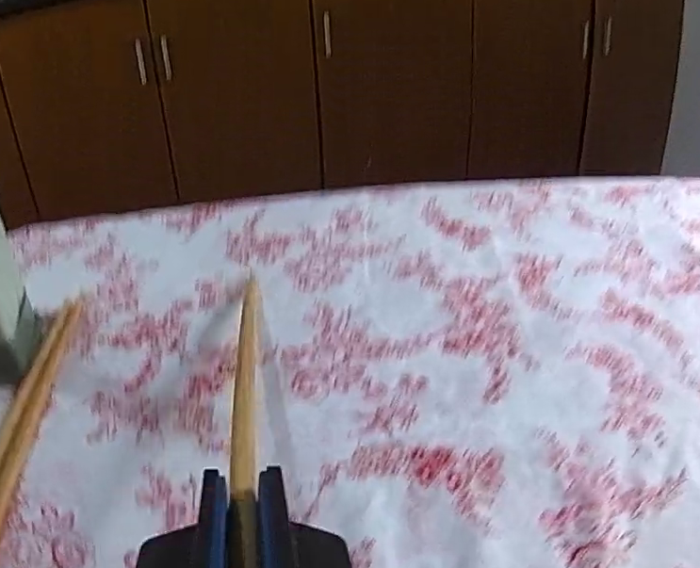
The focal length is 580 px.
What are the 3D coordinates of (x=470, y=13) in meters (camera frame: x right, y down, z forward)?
(0.320, -0.667, 1.308)

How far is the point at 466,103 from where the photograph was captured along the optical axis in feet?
4.731

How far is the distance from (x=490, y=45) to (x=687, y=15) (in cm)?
70.8

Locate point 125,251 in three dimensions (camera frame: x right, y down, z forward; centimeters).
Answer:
(-13.6, -2.1, 33.6)

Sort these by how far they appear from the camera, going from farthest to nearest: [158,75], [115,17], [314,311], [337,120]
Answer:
[337,120] → [158,75] → [115,17] → [314,311]

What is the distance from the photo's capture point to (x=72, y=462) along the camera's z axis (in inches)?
8.01

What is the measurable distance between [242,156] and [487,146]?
0.657 metres

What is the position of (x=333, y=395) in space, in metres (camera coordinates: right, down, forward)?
(-0.007, 0.047, 0.241)

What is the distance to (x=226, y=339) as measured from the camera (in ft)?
0.885

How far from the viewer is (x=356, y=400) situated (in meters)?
0.239

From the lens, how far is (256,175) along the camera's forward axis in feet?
4.683

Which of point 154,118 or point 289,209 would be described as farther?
point 154,118

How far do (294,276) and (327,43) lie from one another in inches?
43.90

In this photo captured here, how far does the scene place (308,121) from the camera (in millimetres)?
1379

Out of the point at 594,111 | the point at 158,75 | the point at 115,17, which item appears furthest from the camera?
the point at 594,111

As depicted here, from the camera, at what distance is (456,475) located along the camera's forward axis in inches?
8.18

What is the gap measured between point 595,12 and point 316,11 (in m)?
0.770

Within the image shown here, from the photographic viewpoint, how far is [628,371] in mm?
257

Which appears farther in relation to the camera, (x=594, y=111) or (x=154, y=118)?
(x=594, y=111)

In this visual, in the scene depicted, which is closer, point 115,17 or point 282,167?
point 115,17

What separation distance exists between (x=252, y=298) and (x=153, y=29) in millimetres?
1111

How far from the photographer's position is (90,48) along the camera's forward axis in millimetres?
1138

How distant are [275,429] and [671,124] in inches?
72.75
